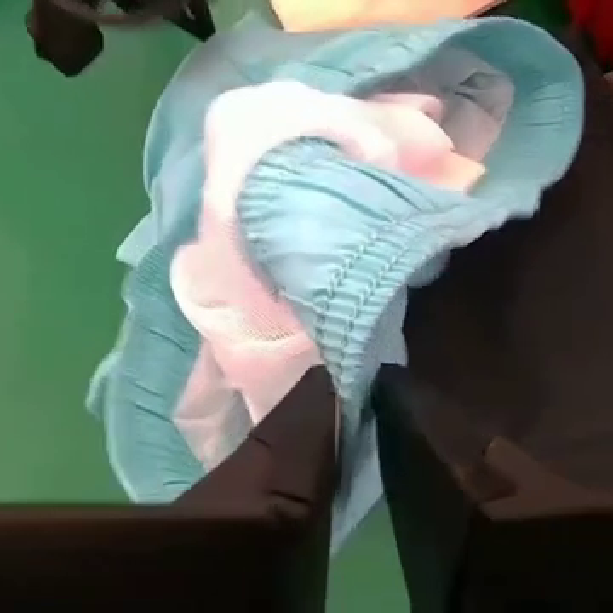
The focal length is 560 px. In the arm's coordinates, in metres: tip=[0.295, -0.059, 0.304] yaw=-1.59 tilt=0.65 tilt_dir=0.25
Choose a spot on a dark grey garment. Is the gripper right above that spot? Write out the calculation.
Dark grey garment: pixel (572, 324)
Spot straight below the gripper: (397, 441)
Offset right in the picture ~ 0.113 m
Offset up in the picture ~ 0.069 m
Picture right, in the arm's axes = (cos(yaw), sin(yaw)) = (cos(-1.59), sin(-1.59)) = (-0.019, -1.000)
Picture up, in the arm's axes = (-sin(yaw), cos(yaw)) = (1.000, -0.019)
Move = offset right * picture right + offset up * picture up = 0.113 * (-0.019, -1.000) + 0.069 * (1.000, -0.019) = (0.067, -0.114) m
New position = tip + move = (0.295, -0.059) + (0.067, -0.114) = (0.362, -0.173) m
Distance to move = sqrt(0.067**2 + (-0.114)**2) = 0.132 m
Lined up (within 0.02 m)? 0.132 >= 0.02, so no
